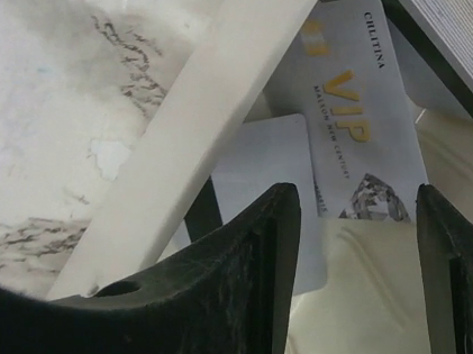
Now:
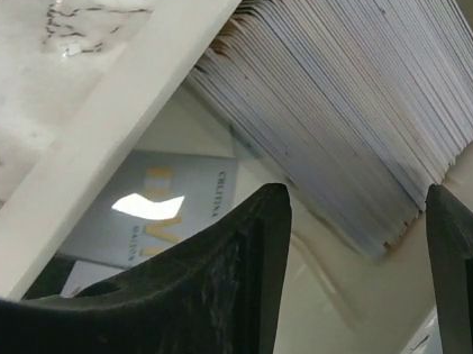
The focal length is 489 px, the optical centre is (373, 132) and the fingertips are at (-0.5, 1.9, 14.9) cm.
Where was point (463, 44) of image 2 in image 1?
out of view
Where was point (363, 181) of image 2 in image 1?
out of view
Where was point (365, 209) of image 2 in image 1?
out of view
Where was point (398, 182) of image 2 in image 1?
out of view
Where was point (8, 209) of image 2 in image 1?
[167, 104]
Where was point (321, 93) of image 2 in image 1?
out of view
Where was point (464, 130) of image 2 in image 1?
out of view
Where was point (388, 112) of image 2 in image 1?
out of view
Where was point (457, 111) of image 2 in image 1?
out of view
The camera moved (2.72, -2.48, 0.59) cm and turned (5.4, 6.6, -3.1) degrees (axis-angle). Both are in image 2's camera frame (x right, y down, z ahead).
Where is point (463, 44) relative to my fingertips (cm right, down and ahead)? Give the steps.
Same point in image 1: out of view, so can't triangulate
Estimated depth: about 14.8 cm
Right of the camera = (x - centre x) * depth / focal length = (463 - 373) * 14.8 / 489 = 2.7 cm
Down from the camera = (y - centre y) * depth / focal length = (44 - 132) * 14.8 / 489 = -2.7 cm
From the fingertips = (right, down, depth) - fingertips = (2.7, -2.7, 14.8) - (-0.5, 1.9, 14.9) = (3.2, -4.6, -0.1) cm
Between the fingers? no
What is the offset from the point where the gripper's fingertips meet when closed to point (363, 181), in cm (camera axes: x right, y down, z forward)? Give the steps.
Same point in image 1: out of view, so can't triangulate
Estimated depth: about 14.7 cm
Right of the camera = (x - centre x) * depth / focal length = (363 - 373) * 14.7 / 489 = -0.3 cm
Down from the camera = (y - centre y) * depth / focal length = (181 - 132) * 14.7 / 489 = 1.5 cm
From the fingertips = (right, down, depth) - fingertips = (-0.3, 1.5, 14.7) - (-0.5, 1.9, 14.9) = (0.2, -0.4, -0.2) cm
Between the fingers? yes
